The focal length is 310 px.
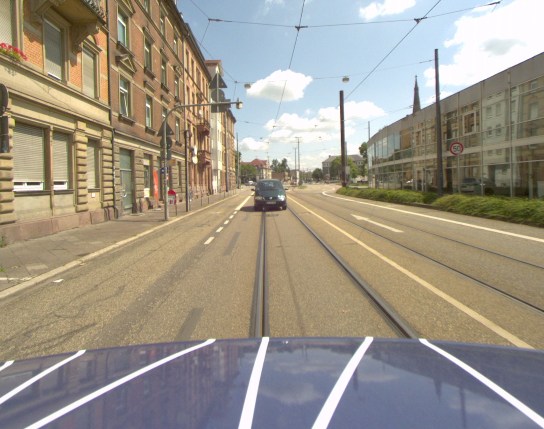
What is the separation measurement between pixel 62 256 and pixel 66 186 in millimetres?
4459

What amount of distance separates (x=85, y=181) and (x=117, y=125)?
3624 mm

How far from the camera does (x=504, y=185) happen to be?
20.1 m

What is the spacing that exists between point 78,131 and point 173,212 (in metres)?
7.37

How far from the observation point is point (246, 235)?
31.5 feet

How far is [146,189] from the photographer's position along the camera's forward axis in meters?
18.3

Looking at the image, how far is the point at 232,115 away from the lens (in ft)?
200

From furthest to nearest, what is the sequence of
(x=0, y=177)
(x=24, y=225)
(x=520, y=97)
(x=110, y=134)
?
(x=520, y=97)
(x=110, y=134)
(x=24, y=225)
(x=0, y=177)

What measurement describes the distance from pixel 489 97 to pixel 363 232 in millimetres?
14385

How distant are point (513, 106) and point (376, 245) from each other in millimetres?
14467

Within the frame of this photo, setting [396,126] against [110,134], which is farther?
[396,126]

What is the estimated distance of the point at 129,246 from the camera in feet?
28.4

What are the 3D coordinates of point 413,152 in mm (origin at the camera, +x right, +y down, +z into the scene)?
(12337, -5526, 26754)

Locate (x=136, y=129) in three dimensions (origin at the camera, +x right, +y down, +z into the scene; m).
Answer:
(-7.25, -4.52, 15.80)

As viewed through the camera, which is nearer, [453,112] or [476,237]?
[476,237]

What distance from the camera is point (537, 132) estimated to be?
49.1ft

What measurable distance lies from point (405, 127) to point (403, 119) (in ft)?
3.23

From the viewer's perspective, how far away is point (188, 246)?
8.49 meters

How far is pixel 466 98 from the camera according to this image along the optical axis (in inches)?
763

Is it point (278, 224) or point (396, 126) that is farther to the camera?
point (396, 126)

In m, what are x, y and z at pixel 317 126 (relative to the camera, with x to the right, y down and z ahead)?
(3.25, -6.42, 21.90)

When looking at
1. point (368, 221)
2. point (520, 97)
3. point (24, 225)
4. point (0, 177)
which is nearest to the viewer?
point (0, 177)

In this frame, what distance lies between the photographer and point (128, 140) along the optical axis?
14.8 meters
